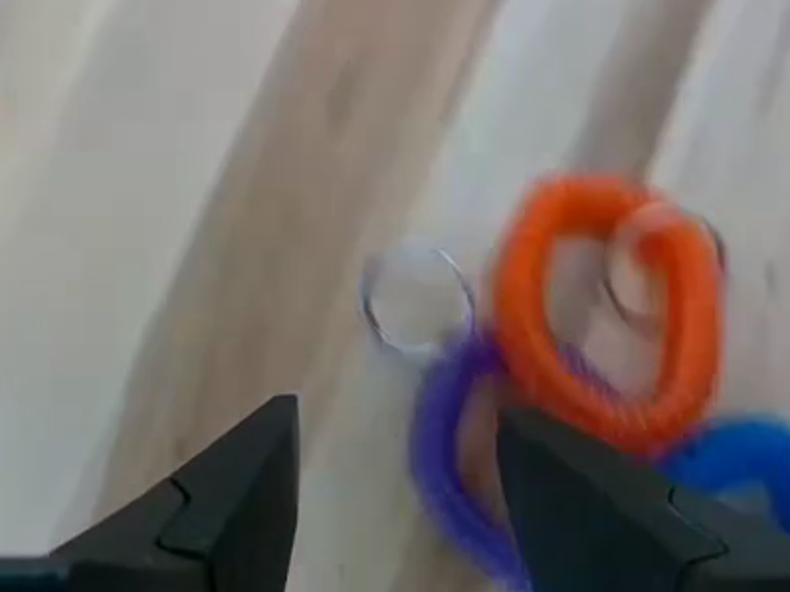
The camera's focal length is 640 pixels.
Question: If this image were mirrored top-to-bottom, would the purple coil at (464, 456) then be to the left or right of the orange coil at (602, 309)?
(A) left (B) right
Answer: (A)

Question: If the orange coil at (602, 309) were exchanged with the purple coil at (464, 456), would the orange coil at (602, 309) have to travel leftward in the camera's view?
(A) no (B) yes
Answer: (B)

